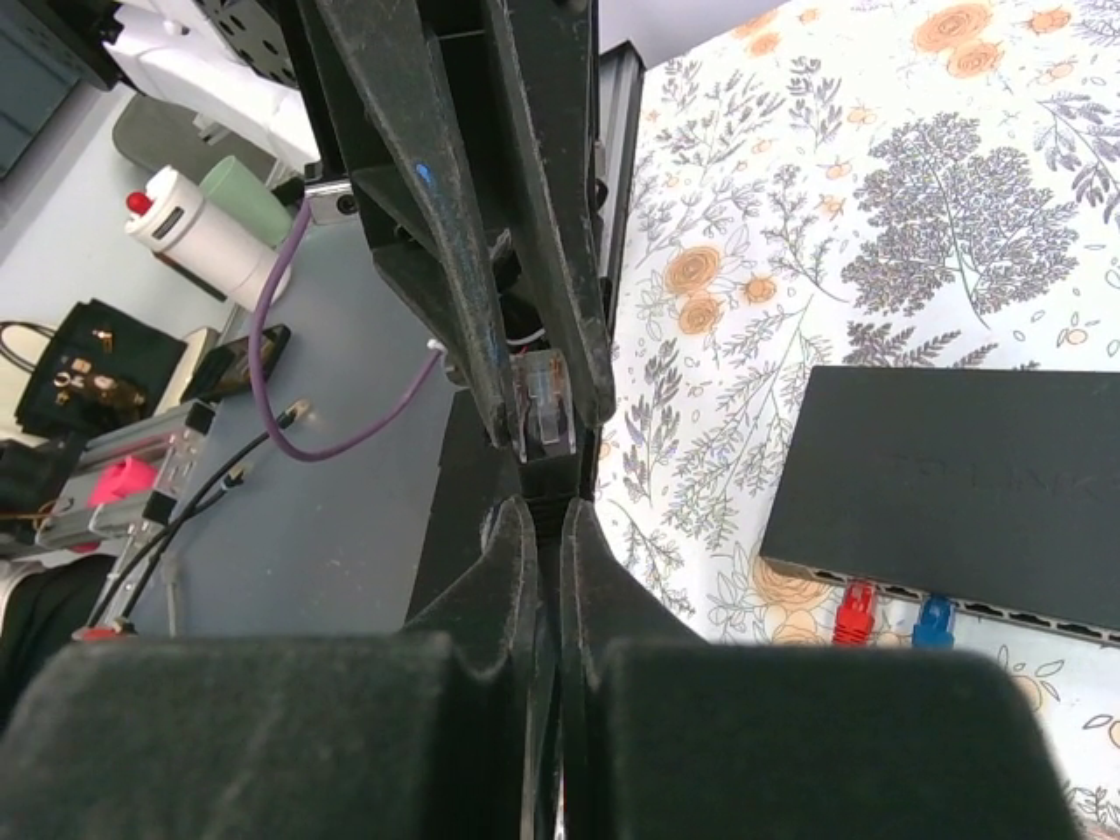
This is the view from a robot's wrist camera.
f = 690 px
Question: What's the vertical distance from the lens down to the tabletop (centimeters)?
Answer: ~31.2 cm

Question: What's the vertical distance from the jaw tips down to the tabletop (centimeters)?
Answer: ~20.0 cm

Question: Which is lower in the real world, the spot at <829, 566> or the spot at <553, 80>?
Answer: The spot at <829, 566>

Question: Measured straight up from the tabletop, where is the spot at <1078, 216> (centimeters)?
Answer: ~0.0 cm

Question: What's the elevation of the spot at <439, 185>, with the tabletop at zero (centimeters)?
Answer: ~25.8 cm

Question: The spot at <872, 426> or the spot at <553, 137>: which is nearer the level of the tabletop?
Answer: The spot at <872, 426>

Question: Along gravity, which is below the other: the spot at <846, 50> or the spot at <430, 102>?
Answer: The spot at <846, 50>

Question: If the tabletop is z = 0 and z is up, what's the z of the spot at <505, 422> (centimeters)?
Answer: ~22.8 cm

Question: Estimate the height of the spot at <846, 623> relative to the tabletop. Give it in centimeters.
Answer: ~1.8 cm

